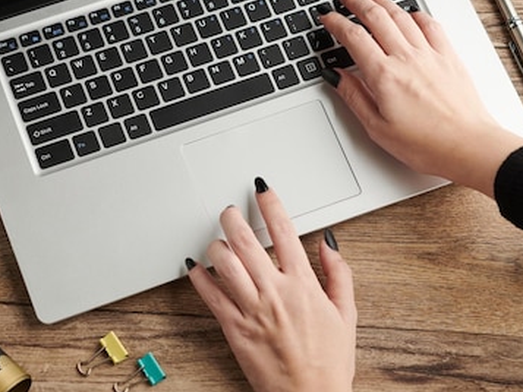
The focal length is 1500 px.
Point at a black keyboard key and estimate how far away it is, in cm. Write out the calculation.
Position in the image: (211, 101)
Opposite edges: (153, 122), (271, 82)
Size in the image = sqrt((271 - 153)^2 + (122 - 82)^2) = 125 px
Physical size: about 9.2 cm
Distance from the camera = focal length * physical size / size in the image = 1500 * 9.2 / 125 = 110.4 cm
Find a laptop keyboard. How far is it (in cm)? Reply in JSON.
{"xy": [191, 46], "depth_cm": 112.1}
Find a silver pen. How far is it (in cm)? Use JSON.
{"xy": [514, 27], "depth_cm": 114.4}
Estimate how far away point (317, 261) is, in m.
1.095
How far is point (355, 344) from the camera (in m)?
1.066
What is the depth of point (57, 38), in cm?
112.3
